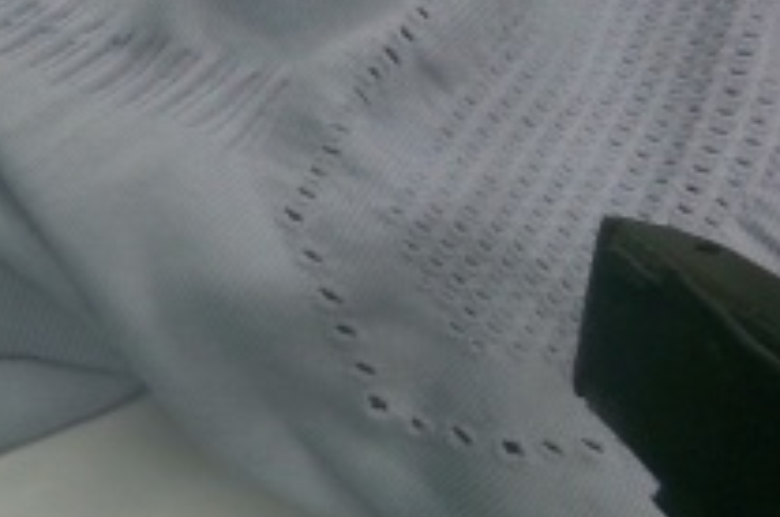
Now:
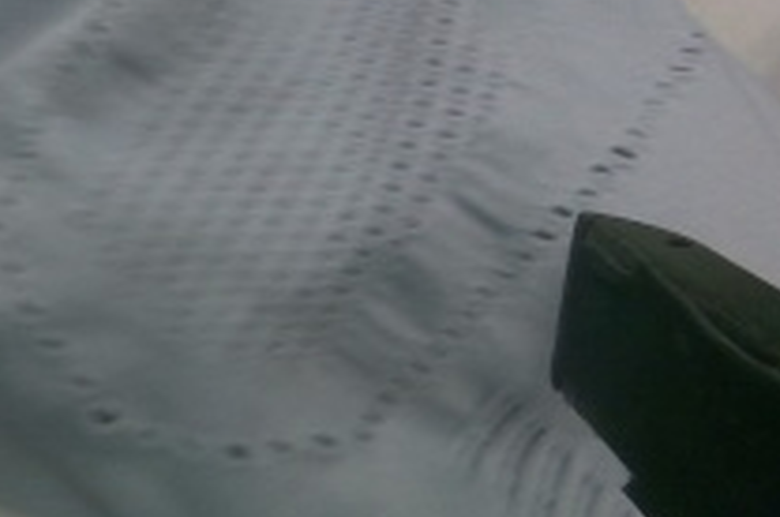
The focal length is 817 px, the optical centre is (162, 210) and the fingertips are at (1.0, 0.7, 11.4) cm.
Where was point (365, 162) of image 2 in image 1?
[652, 183]
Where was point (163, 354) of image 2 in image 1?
[448, 348]
